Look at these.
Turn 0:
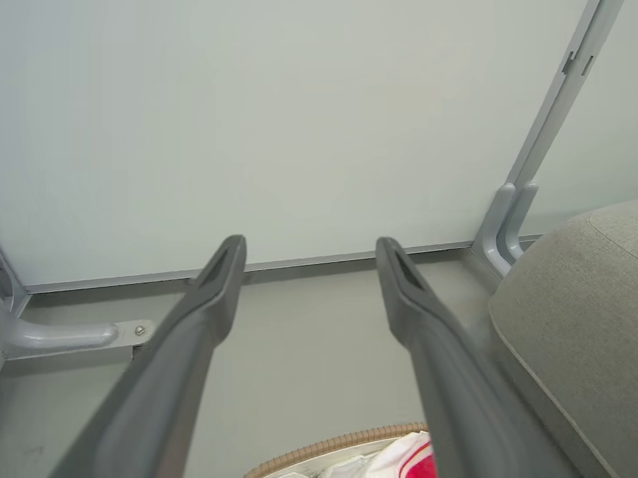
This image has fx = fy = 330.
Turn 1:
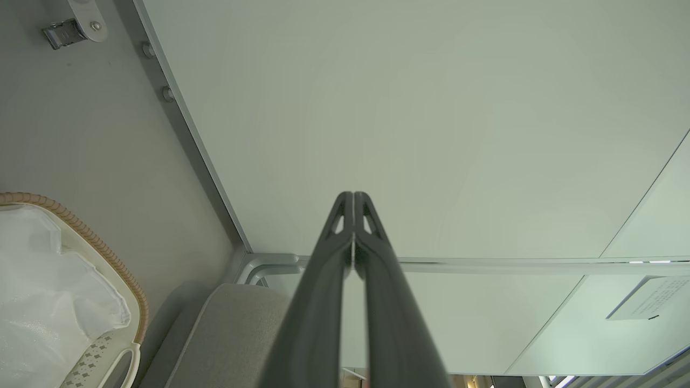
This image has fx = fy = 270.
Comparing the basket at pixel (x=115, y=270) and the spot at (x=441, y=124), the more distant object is the spot at (x=441, y=124).
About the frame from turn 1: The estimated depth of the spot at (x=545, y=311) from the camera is 0.89 metres.
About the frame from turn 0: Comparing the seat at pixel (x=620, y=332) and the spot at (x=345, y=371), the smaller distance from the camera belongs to the seat at pixel (x=620, y=332).
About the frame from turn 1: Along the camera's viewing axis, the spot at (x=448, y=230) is 0.75 metres out.
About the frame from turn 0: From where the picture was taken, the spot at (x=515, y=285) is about 0.51 metres away.
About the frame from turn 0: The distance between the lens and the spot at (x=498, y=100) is 0.57 metres.
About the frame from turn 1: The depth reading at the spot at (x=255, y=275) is 0.90 metres.
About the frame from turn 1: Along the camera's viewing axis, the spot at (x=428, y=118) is 0.56 metres out.
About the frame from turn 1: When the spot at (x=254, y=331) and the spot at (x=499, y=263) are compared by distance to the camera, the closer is the spot at (x=254, y=331).
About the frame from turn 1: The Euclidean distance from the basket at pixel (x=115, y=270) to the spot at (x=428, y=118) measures 0.60 metres.
